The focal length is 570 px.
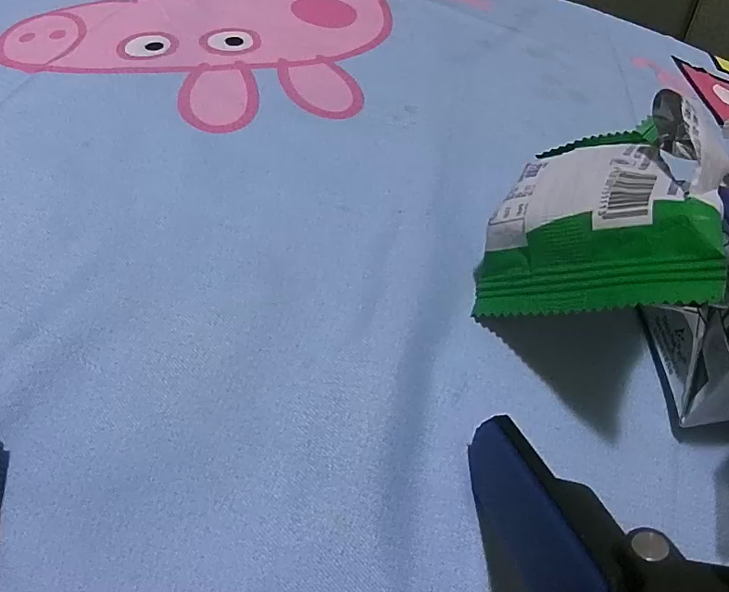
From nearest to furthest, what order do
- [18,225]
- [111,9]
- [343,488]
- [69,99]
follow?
1. [343,488]
2. [18,225]
3. [69,99]
4. [111,9]

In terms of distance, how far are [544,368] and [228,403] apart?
0.08 metres

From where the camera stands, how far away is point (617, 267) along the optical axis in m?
0.11

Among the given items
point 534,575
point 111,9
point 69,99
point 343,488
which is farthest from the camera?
point 111,9

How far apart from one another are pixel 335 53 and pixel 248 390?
15.2 centimetres

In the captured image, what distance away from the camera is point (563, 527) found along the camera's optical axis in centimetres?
8.2

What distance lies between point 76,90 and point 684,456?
22.8 cm

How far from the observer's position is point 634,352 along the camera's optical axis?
0.488ft

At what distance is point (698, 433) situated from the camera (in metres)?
0.14

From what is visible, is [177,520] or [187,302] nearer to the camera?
[177,520]

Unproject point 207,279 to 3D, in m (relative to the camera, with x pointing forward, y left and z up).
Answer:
(0.137, 0.039, 0.004)

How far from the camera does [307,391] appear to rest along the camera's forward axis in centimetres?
12.4

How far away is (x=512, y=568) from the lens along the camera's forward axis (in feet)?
0.35

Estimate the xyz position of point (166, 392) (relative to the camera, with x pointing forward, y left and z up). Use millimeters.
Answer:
(117, 42, -21)

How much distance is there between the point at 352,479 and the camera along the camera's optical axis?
114 millimetres

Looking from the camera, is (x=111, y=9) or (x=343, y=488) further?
(x=111, y=9)

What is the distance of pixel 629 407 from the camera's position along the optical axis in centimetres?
13.8

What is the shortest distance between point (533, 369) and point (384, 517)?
0.177 feet

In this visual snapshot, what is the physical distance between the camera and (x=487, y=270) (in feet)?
0.47

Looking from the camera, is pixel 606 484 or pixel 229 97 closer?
pixel 606 484

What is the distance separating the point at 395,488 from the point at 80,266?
0.09 m

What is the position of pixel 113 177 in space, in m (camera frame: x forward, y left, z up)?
(0.152, 0.073, 0.035)

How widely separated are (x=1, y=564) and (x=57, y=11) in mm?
241
